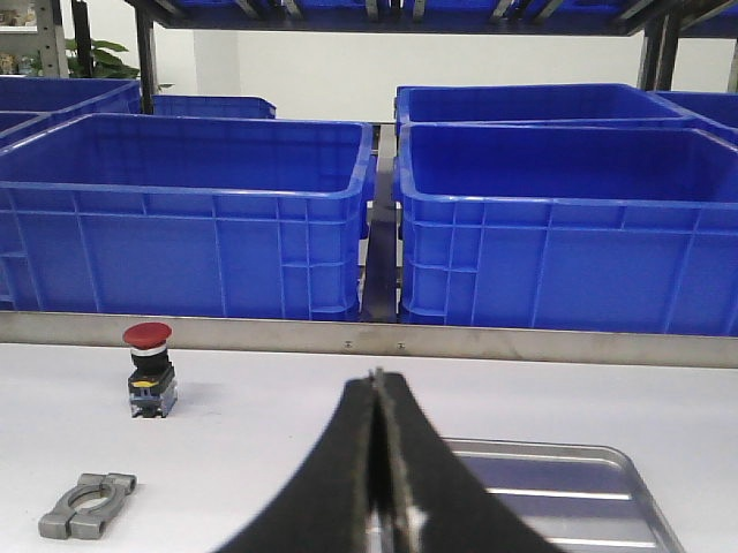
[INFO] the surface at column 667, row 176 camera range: 0.806m.
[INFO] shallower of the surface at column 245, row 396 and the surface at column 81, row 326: The surface at column 245, row 396.
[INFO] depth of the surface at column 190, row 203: 0.556m.
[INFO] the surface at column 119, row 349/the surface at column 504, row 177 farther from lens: The surface at column 504, row 177.
